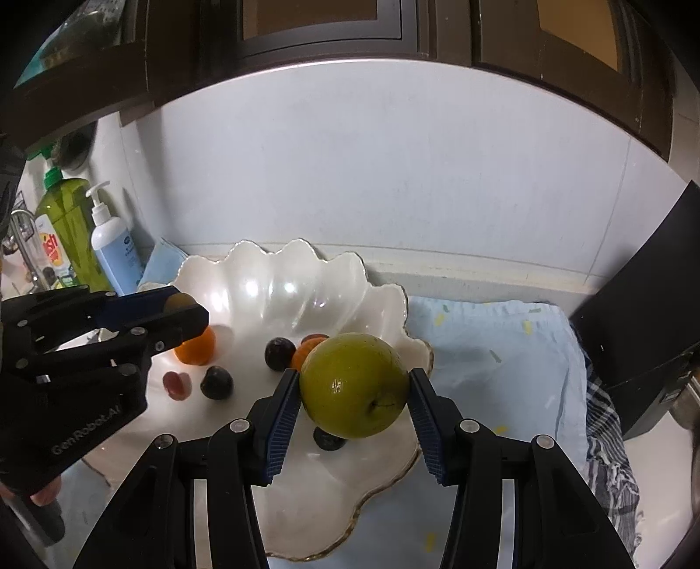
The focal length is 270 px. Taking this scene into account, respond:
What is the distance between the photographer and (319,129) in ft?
0.654

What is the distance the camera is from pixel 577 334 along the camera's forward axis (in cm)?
23.0

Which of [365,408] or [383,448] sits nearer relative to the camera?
[365,408]

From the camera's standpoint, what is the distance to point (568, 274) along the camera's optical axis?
0.817ft

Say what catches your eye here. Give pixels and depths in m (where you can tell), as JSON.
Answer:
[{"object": "checked cloth", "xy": [612, 433]}, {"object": "blue cloth", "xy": [495, 350], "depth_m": 0.224}, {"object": "black box", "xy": [648, 314]}, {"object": "green apple", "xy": [353, 392], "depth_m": 0.095}, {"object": "white scalloped bowl", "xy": [244, 301], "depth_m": 0.269}, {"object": "green dish-soap bottle", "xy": [64, 231]}]

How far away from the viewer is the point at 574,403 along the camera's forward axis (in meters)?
0.170

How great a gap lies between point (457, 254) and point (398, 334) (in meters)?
0.130

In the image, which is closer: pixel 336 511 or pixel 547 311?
pixel 336 511

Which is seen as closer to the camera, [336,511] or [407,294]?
[336,511]

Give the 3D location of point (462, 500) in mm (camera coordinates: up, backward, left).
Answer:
(-48, -48, -26)

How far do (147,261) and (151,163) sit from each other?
15.3cm

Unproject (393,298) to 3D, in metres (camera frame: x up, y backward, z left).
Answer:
(0.002, -0.203, -0.029)

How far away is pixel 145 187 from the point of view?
9.70 inches

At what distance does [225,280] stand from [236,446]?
23.5 cm

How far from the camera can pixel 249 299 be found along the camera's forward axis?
26.9 centimetres

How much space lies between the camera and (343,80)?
0.545 ft

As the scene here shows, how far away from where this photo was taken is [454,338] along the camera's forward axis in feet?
0.802

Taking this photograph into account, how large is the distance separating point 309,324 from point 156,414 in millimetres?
172
